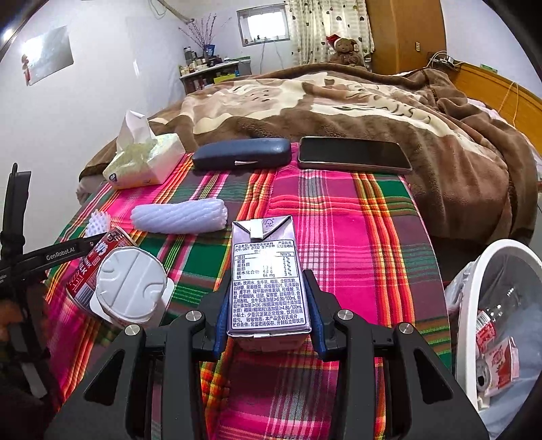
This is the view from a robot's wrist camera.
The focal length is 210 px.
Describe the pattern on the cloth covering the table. The cloth has a plaid pattern.
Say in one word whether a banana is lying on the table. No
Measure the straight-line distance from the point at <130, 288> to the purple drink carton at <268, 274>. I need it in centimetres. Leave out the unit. 8.0
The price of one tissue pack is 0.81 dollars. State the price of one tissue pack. One tissue pack costs 0.81 dollars.
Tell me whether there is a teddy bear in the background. Yes, a brown teddy bear is sitting in the background.
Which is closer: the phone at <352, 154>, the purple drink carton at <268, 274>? purple drink carton
